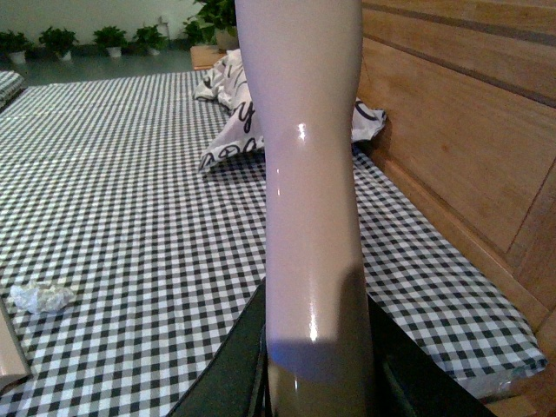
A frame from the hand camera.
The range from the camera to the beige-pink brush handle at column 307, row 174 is 8cm.
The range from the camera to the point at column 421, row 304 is 46cm.
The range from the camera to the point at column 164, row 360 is 41cm.
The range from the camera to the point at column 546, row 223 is 41cm.
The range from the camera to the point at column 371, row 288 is 49cm.
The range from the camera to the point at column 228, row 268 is 53cm.
